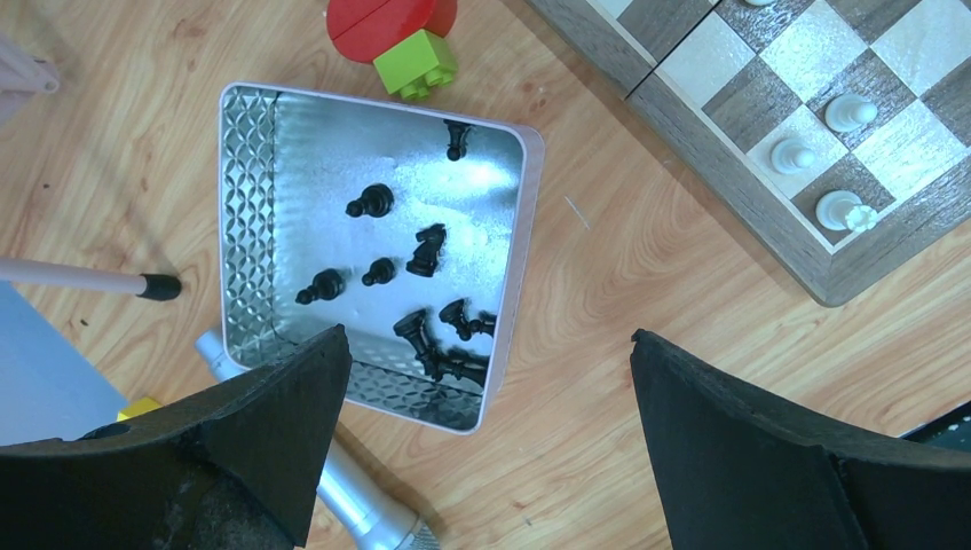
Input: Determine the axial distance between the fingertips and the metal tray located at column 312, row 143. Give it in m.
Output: About 0.177 m.
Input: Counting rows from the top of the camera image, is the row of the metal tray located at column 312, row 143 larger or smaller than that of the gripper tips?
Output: The row number is smaller for the metal tray located at column 312, row 143.
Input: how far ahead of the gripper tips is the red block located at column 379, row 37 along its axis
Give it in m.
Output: 0.172 m from the fingertips.
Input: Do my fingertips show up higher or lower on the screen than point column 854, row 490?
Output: The fingertips are higher in the picture.
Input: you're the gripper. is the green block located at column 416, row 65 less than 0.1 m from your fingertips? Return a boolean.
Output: false
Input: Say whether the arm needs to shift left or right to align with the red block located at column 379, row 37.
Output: Left, that's it.
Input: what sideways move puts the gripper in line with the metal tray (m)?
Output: Just about 0.112 m left.
